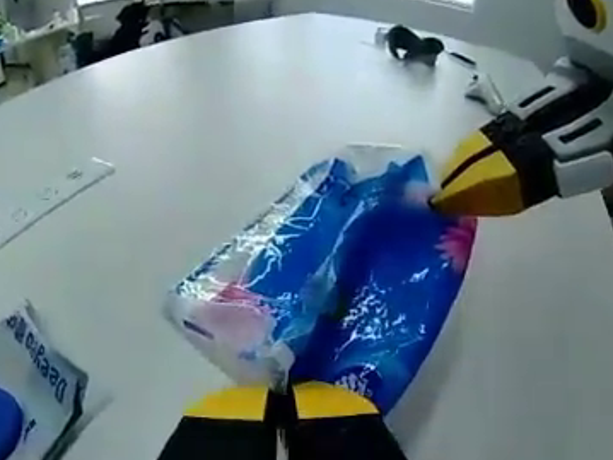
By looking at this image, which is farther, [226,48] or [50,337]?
[226,48]

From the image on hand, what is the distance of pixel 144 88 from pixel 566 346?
28.68 inches

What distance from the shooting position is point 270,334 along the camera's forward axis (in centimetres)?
12.1

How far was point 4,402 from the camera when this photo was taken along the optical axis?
0.471ft

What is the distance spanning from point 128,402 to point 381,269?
0.528 feet

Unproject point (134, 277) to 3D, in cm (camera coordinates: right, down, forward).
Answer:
(-13.0, 3.7, 25.1)

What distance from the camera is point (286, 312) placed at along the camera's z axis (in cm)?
12.8

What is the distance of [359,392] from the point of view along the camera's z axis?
120 mm

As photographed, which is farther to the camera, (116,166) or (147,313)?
(116,166)

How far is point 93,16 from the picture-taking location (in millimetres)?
2016

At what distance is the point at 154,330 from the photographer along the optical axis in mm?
218

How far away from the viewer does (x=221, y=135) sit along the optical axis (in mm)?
437

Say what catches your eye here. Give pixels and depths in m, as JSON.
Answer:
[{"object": "large white table", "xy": [202, 132], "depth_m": 0.445}, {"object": "crinkly blue plastic bag", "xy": [345, 277], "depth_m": 0.147}]

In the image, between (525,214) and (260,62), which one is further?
(260,62)

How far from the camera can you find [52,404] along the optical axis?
0.504 ft

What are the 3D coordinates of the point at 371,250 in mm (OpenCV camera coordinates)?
(29, 9, 160)

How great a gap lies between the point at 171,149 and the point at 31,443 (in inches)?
13.88

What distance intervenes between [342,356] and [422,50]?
34.22 inches
